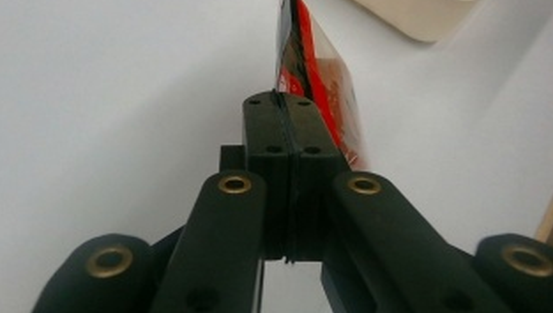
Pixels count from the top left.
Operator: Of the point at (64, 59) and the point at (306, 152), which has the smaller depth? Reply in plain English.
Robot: Closer: the point at (306, 152)
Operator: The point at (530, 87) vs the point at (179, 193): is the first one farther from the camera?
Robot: Yep.
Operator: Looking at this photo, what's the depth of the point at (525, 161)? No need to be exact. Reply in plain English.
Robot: 10 in.
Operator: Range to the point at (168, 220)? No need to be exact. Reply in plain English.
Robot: Depth: 8 in.
